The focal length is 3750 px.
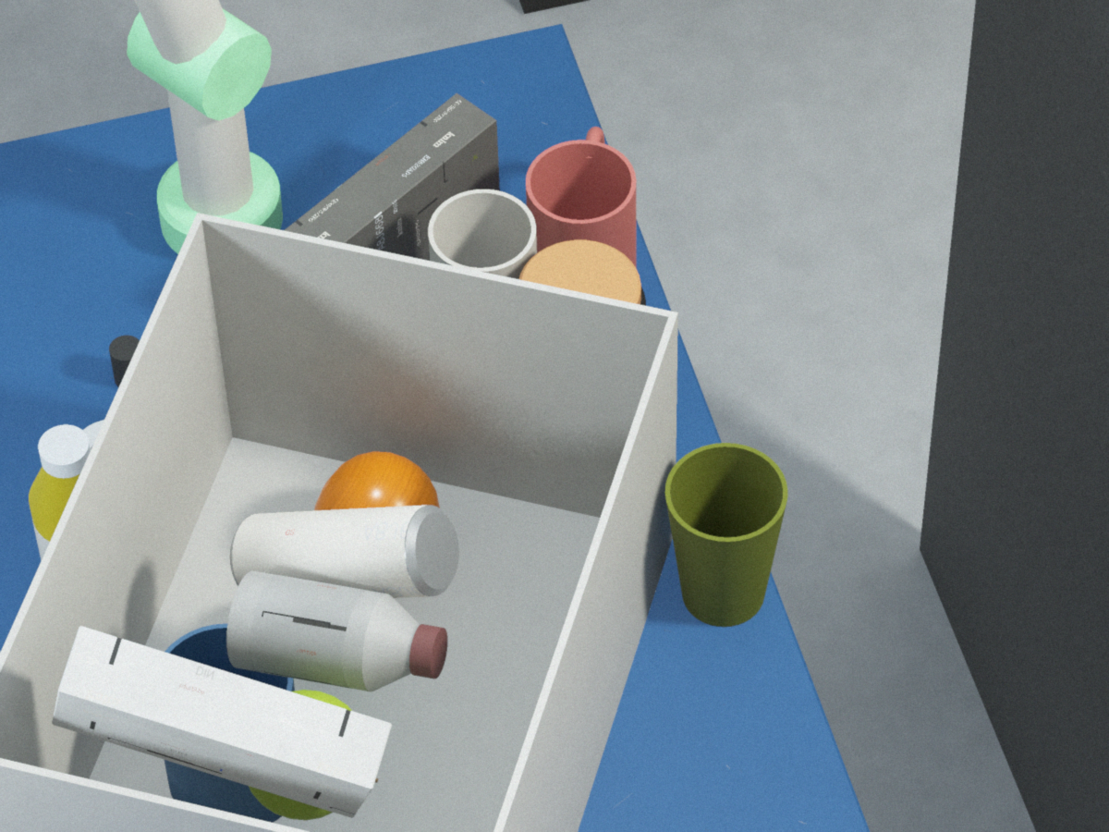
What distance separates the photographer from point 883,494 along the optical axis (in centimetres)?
336.8

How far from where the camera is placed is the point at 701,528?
2340 mm

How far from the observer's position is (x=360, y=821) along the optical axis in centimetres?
225.4

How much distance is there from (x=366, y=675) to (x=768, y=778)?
27.7 cm

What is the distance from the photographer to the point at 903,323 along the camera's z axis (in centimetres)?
348.7

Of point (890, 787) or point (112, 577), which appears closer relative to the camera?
point (112, 577)

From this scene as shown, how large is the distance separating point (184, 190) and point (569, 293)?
0.390m

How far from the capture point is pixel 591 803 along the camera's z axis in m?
2.263

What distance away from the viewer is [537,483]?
2379 mm

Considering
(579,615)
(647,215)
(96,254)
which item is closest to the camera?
(579,615)

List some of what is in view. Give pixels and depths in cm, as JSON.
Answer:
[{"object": "box", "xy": [219, 723], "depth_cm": 201.8}, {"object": "cup", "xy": [725, 529], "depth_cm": 234.5}]

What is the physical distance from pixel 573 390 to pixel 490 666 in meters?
0.181

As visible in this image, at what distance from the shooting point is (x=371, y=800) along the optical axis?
2.263 m

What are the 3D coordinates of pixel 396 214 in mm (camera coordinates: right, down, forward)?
(-103, -132, 2447)

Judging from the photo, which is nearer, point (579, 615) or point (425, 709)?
point (579, 615)

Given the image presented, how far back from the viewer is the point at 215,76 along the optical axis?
7.811 feet

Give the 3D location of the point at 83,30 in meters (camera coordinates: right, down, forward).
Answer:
(-0.469, -0.384, 3.734)

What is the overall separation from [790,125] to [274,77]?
0.510 meters
